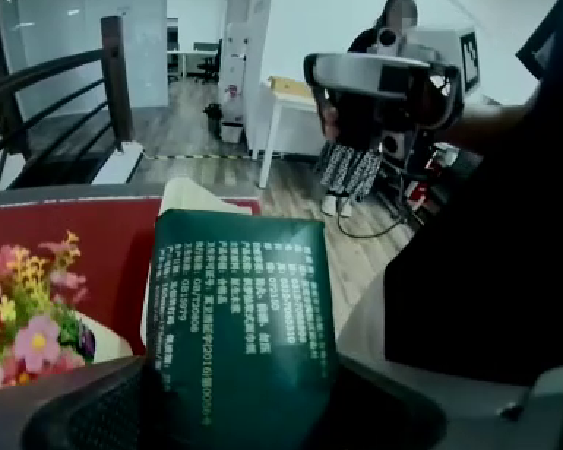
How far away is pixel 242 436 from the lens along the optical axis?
0.207 feet

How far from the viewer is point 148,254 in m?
0.321

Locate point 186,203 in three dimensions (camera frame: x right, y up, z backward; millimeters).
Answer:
(-136, 33, -299)

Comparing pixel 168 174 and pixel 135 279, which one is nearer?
pixel 135 279

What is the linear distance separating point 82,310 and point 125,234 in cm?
15.6

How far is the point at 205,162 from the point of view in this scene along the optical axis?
2.081 metres

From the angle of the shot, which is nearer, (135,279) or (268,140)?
(135,279)

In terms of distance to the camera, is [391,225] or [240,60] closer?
[391,225]

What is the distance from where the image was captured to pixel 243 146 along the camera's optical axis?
2.462m

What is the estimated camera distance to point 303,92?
154.8 centimetres

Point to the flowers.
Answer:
(10, 311)

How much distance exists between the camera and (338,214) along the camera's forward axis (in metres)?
1.895

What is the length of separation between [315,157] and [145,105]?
3.125 meters

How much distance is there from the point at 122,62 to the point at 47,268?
2.180 metres

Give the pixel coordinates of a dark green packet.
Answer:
(237, 341)

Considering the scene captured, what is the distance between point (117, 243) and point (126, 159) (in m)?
2.043

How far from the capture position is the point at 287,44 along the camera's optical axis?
1.639m

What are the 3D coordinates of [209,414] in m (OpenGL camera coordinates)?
(-0.025, -0.072, -0.063)

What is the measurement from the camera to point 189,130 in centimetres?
258.4
